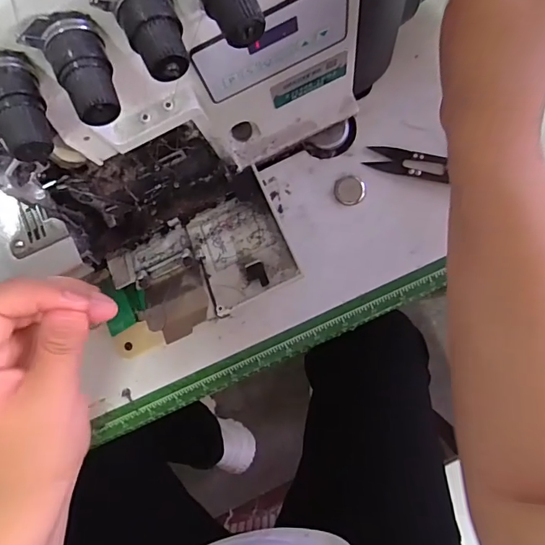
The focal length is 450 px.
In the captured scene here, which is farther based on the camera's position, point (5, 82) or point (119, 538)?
point (119, 538)

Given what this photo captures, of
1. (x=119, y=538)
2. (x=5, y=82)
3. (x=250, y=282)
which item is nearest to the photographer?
(x=5, y=82)

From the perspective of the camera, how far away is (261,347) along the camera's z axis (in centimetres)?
36.0

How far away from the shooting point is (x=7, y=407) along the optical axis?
0.216 m

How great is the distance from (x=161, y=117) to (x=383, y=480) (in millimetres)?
416

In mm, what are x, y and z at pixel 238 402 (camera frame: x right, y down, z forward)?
(-86, 324, 1114)

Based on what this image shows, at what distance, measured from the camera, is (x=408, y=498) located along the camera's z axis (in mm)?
445

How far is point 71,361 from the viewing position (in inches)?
8.78

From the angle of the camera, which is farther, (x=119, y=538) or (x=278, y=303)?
(x=119, y=538)

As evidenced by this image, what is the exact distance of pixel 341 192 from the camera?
0.358m

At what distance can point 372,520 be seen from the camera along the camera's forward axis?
47.2 cm

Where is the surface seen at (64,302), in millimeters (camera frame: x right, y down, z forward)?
(-102, 15, 218)

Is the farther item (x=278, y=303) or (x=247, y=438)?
(x=247, y=438)

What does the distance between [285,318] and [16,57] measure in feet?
0.799

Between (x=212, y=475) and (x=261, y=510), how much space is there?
1.151 ft

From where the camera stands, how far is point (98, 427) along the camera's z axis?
0.372 metres

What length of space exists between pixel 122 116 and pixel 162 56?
0.094m

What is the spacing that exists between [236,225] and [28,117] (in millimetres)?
182

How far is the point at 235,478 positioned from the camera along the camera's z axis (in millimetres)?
1081

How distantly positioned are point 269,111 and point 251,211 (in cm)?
8.0

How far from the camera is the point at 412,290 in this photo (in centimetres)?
35.8

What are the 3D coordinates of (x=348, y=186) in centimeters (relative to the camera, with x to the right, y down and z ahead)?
(6.1, -6.9, 35.8)

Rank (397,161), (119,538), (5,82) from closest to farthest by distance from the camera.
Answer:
(5,82)
(397,161)
(119,538)
